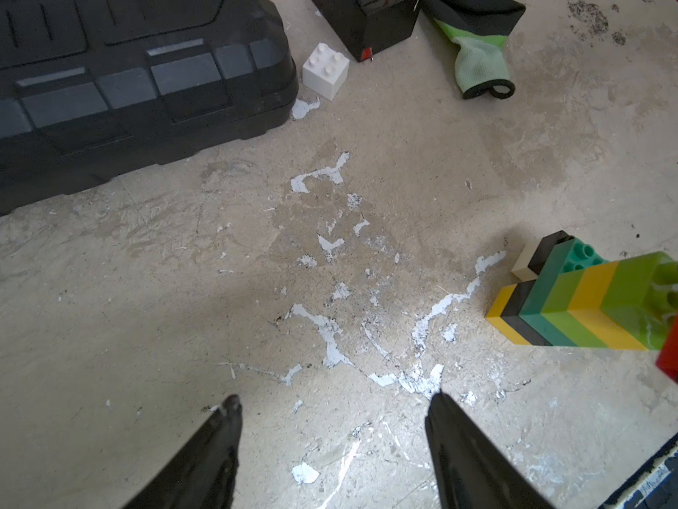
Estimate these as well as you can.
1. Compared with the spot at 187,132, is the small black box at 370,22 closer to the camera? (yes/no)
No
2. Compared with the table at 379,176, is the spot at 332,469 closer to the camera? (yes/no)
Yes
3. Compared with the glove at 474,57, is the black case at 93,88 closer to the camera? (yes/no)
Yes
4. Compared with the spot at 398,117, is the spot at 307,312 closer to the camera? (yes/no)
Yes
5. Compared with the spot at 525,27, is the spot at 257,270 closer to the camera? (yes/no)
Yes
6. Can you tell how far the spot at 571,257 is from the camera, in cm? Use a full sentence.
The camera sees the spot at 571,257 at a depth of 19.4 cm.
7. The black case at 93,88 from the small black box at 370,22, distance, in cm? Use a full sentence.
Between the black case at 93,88 and the small black box at 370,22, the distance is 21.3 cm.
